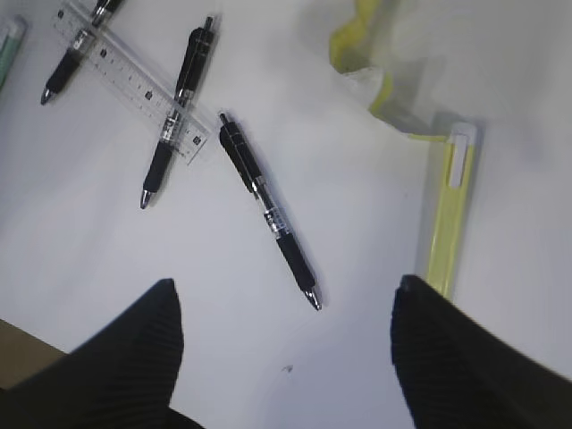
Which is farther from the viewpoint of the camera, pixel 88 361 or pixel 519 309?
pixel 519 309

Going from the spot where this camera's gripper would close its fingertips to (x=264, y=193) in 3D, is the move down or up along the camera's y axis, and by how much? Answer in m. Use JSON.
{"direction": "up", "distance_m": 0.028}

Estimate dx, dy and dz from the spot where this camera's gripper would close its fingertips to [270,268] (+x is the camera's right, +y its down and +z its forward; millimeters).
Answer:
(-11, 25, 186)

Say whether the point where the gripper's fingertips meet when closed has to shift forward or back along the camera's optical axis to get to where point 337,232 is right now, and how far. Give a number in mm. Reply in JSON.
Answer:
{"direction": "forward", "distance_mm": 168}

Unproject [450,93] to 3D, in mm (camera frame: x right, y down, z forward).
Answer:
(95, -61, 259)

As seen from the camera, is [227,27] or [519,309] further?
[227,27]

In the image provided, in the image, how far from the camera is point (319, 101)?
0.936 feet

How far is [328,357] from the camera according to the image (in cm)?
29.9

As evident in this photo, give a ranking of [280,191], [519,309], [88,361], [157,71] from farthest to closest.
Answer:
[157,71], [280,191], [519,309], [88,361]

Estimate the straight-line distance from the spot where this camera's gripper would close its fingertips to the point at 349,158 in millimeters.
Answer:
173

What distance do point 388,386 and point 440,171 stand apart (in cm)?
14.3

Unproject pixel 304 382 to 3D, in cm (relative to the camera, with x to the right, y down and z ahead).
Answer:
(1.2, 12.8, 30.6)

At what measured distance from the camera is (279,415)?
315 millimetres

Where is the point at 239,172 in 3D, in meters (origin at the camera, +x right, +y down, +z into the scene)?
(-0.033, -0.017, 0.300)

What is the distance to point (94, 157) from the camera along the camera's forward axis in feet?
1.15

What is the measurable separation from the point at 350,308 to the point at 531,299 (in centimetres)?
10.6

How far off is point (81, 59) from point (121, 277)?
0.17 metres

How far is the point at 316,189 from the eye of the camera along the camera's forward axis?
29.1cm

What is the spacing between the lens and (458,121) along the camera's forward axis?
0.846 feet

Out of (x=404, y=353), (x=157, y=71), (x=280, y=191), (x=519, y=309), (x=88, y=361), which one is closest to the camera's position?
(x=88, y=361)

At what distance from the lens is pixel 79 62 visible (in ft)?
1.13

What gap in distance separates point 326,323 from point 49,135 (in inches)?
10.59

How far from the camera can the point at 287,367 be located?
0.31 metres

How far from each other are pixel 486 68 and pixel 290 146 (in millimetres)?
126

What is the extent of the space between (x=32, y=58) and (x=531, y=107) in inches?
14.57

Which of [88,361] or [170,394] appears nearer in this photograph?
[88,361]

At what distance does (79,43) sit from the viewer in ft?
1.11
